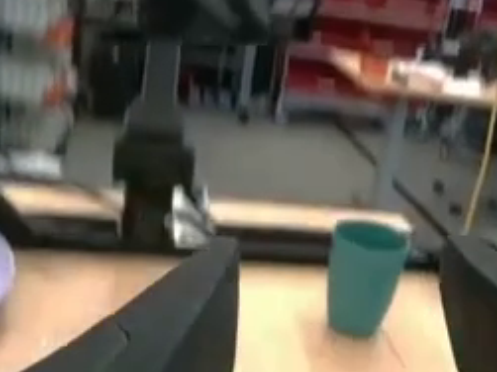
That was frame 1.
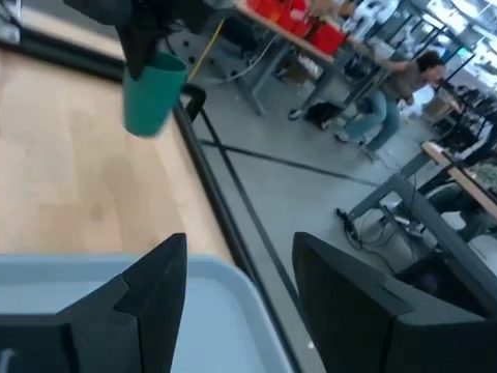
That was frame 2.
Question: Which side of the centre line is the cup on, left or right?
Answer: left

